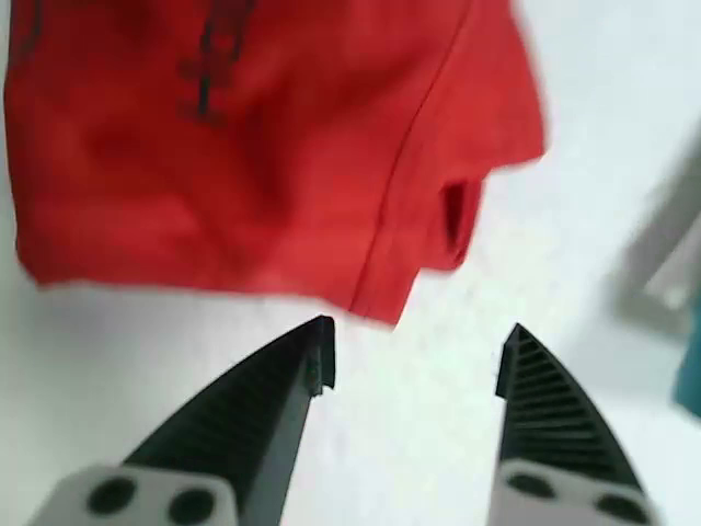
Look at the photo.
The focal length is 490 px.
(1) Give me the depth of the surface at (x=175, y=400).
A. 14 cm
B. 9 cm
C. 23 cm
Solution: C
(2) Estimate how far the surface at (x=175, y=400) lies from the surface at (x=377, y=420) in the physical scene.
A. 19 cm
B. 2 cm
C. 9 cm
D. 5 cm
Solution: C
(3) At what distance from the camera does the surface at (x=377, y=420) appear?
A. 23 cm
B. 44 cm
Solution: A
(4) Find the distance between the surface at (x=578, y=279) and the surface at (x=659, y=87).
A. 8 cm
B. 4 cm
Solution: A
(5) Is the surface at (x=669, y=483) nearer to the point the photo was taken from than the surface at (x=578, y=279)?
A. No
B. Yes
Solution: A
(6) how far away is the surface at (x=222, y=345) from the camera in this shot
A. 22 cm
B. 11 cm
Solution: A
(7) Quick one: depth of the surface at (x=659, y=87)?
A. 18 cm
B. 35 cm
Solution: A
